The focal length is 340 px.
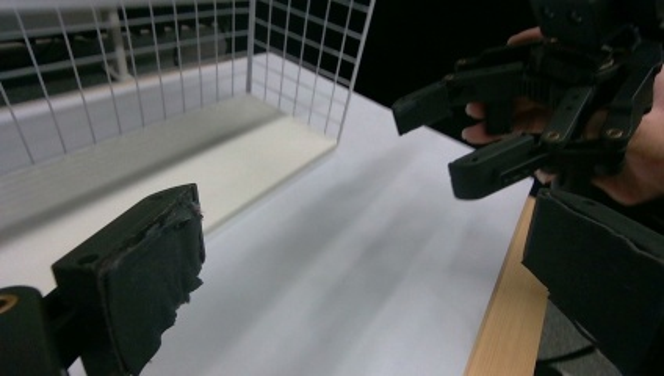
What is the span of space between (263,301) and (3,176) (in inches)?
9.35

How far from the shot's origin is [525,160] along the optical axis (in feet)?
0.526

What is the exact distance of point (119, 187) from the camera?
0.293 metres

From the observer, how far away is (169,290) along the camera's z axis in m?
0.073

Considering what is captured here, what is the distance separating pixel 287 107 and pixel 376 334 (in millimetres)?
342

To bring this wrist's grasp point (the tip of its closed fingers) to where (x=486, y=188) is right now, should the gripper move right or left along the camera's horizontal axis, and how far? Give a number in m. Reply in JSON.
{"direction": "right", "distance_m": 0.063}

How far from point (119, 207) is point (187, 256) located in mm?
243

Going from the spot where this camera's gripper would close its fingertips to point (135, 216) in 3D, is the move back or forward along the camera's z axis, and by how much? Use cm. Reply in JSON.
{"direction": "back", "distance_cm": 4.3}

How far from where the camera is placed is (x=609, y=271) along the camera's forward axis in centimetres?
6.6

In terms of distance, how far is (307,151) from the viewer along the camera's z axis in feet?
1.305

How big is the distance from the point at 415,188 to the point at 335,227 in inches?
5.12

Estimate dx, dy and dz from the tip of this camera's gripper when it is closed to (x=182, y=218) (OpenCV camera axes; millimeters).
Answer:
(-44, 0, -35)

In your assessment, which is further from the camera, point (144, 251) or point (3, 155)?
point (3, 155)

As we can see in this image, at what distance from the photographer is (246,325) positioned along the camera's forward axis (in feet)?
0.791

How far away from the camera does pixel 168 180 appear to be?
313mm

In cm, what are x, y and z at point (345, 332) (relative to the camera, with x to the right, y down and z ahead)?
(1.0, 10.8, 25.3)

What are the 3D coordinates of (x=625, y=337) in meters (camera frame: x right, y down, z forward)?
(0.056, 0.028, 0.064)

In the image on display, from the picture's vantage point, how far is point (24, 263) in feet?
0.742

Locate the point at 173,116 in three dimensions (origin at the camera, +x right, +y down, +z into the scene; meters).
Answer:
(-0.183, -0.082, 0.390)

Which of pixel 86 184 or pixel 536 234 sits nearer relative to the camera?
pixel 536 234

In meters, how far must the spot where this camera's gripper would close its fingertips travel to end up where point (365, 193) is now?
0.271

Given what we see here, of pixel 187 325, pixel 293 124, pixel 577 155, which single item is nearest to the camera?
pixel 577 155

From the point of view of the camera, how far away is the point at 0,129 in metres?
0.332

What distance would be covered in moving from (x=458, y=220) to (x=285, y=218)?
194mm

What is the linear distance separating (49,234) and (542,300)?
0.438 metres

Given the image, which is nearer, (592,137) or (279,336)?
(592,137)

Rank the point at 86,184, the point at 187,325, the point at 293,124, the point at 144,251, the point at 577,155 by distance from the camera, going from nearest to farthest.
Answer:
1. the point at 144,251
2. the point at 577,155
3. the point at 187,325
4. the point at 86,184
5. the point at 293,124
